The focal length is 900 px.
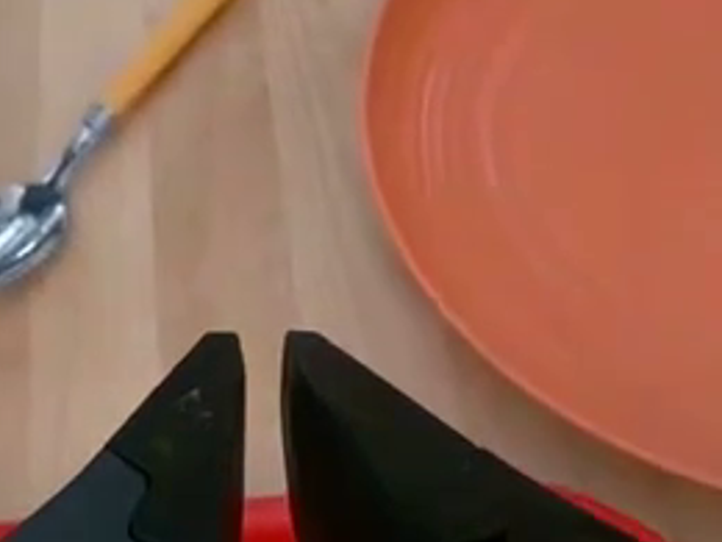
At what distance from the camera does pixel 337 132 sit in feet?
1.10

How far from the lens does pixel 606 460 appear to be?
0.919ft

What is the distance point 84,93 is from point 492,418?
201mm

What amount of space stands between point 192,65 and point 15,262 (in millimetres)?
109

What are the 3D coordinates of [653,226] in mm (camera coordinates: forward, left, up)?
(310, -91, 15)

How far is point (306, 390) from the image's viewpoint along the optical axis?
0.302ft

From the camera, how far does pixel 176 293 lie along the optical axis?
0.31 metres

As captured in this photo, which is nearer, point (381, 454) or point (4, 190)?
point (381, 454)

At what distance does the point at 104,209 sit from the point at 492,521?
28.5cm

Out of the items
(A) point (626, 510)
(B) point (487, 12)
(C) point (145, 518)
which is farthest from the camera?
(B) point (487, 12)

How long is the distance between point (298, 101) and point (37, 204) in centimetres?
10.6

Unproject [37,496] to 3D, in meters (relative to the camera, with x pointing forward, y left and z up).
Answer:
(0.285, 0.106, -0.075)

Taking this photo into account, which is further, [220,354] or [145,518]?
[220,354]

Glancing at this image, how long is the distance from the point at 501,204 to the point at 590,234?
2.9 cm

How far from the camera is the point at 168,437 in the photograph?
7.5 centimetres

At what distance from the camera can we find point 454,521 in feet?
0.22

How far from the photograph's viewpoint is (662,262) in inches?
11.98

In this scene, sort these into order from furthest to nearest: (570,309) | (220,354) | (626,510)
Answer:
(570,309)
(626,510)
(220,354)

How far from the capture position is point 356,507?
0.08m

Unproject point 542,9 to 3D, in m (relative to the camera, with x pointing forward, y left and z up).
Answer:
(0.337, -0.063, 0.094)

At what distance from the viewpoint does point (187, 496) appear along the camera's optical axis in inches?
2.58

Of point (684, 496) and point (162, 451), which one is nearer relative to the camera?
point (162, 451)

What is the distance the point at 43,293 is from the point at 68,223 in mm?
29
